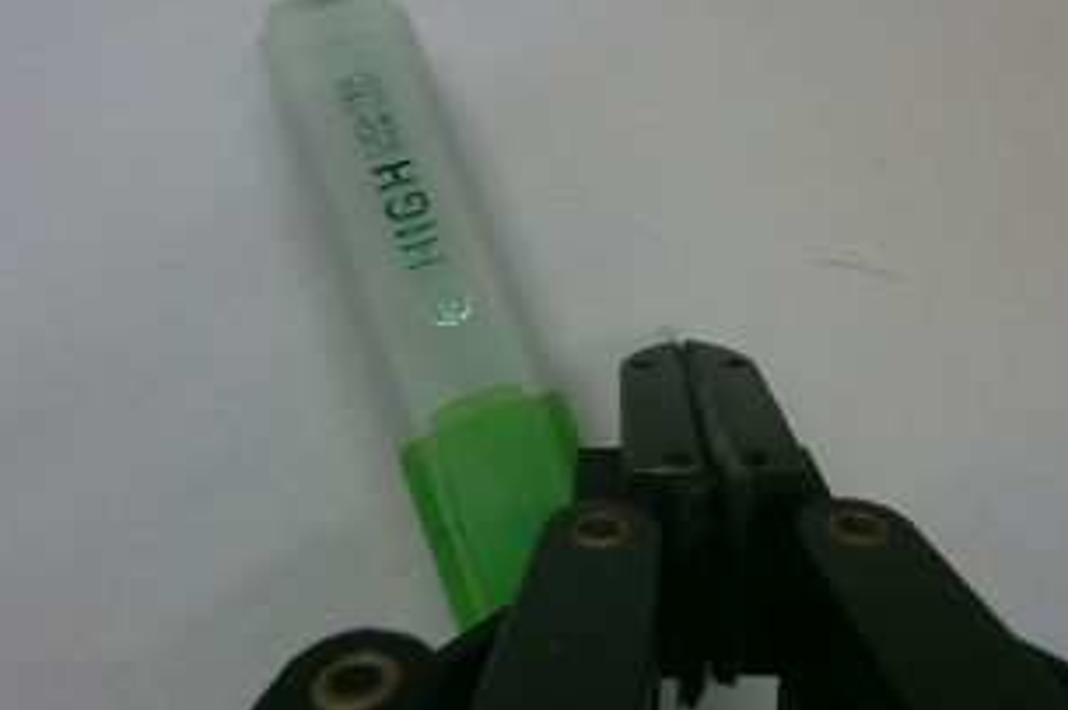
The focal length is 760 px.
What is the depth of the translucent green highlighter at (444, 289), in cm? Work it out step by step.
Real size ≈ 2.3 cm
Edge pixels: (364, 318), (506, 268)
Size in pixels = √((506 - 364)² + (318 - 268)²) = 151 px
Distance from the camera = focal length × real size / size in pixels = 760 × 2.3 / 151 = 11.6 cm
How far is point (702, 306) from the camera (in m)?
0.126
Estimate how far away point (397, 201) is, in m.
0.117
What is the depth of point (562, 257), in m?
0.127
